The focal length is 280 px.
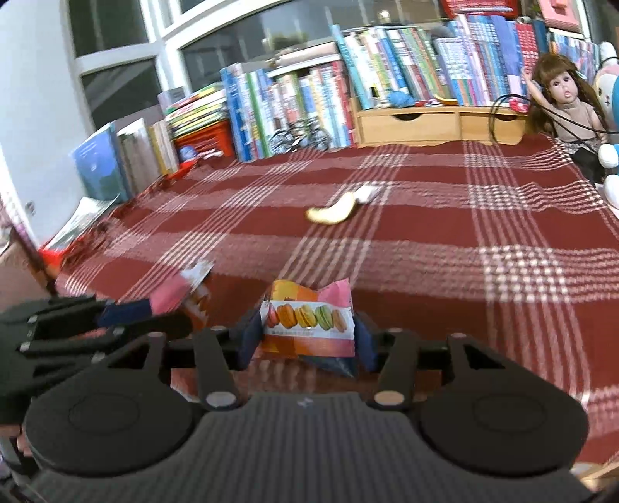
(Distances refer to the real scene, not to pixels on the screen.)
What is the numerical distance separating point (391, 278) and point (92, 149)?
2.666 feet

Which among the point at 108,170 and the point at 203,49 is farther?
the point at 203,49

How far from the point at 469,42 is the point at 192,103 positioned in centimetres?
79.7

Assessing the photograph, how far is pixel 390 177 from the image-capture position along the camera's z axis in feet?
1.481

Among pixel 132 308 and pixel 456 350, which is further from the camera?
pixel 132 308

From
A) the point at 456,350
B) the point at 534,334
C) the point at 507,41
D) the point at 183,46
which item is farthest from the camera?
the point at 183,46

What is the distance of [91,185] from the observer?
66.7cm

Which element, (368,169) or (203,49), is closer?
(368,169)

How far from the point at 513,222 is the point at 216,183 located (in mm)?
604

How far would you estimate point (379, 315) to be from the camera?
222mm

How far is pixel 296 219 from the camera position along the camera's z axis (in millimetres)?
399

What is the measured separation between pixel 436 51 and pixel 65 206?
1.093 m

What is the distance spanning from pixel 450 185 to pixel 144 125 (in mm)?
835

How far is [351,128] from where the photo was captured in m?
0.682

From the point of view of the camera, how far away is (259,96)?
28.71 inches

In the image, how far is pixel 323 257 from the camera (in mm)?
305

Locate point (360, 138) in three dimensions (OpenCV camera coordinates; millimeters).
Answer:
(137, -269, 677)

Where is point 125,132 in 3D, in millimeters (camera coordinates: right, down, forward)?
(-528, -331, 676)

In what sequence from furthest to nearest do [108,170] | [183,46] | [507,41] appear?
[183,46] > [108,170] > [507,41]

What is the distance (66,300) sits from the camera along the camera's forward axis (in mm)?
161

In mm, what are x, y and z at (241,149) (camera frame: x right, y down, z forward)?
(-192, -288, 813)

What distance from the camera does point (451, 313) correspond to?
203 mm

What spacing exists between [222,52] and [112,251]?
3.060ft
